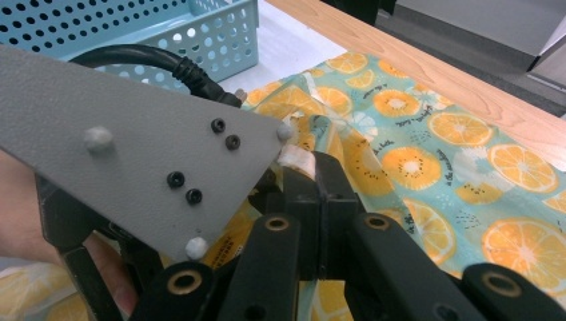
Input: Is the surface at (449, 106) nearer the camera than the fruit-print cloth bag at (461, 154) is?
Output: no
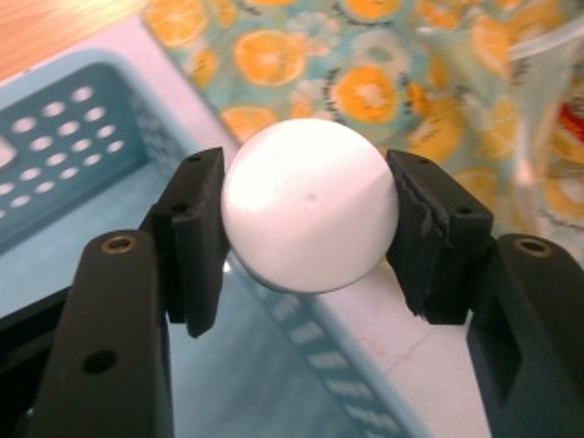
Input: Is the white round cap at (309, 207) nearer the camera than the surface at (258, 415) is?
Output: yes
